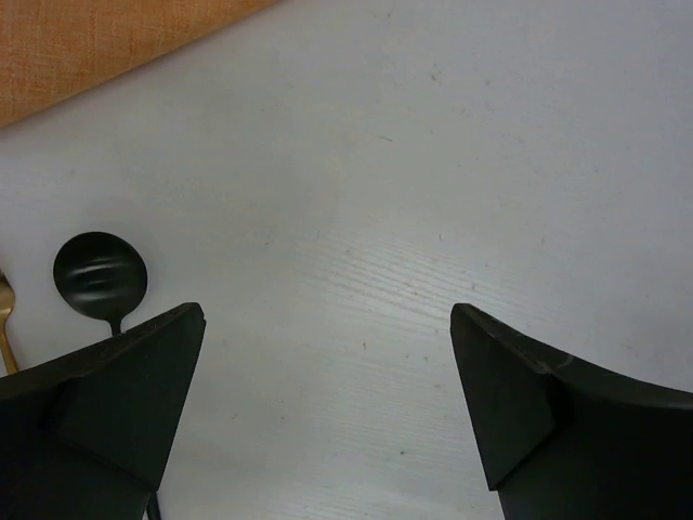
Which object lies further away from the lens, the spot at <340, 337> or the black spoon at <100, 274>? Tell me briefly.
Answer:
That would be the spot at <340, 337>.
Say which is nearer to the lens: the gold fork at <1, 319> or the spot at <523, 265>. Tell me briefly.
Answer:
The gold fork at <1, 319> is the nearer one.
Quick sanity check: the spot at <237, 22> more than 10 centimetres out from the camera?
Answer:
yes
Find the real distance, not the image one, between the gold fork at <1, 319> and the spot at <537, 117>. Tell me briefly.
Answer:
That's roughly 38.5 centimetres.
